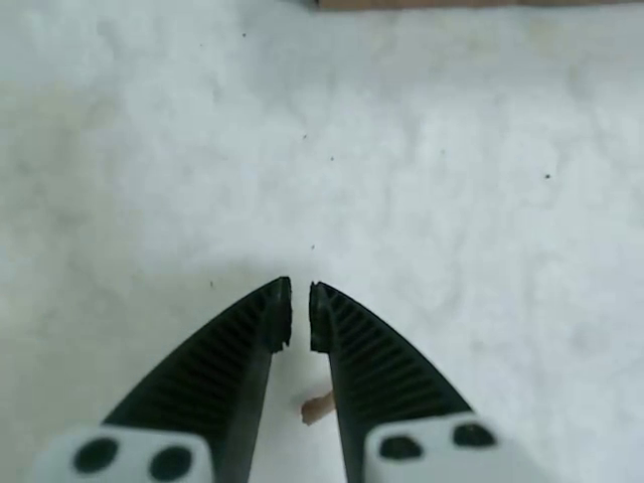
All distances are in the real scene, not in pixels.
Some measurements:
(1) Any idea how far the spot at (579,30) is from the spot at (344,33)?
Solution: 8.2 centimeters.
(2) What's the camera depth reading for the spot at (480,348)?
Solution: 15.4 centimeters.
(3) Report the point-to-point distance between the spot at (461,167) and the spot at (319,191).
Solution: 5.0 centimeters.
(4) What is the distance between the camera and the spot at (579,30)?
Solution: 15.9 centimeters.
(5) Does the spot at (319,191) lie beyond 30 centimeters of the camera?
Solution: No.
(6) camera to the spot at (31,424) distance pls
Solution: 14.8 centimeters.
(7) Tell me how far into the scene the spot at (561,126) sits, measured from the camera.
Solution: 15.9 centimeters.
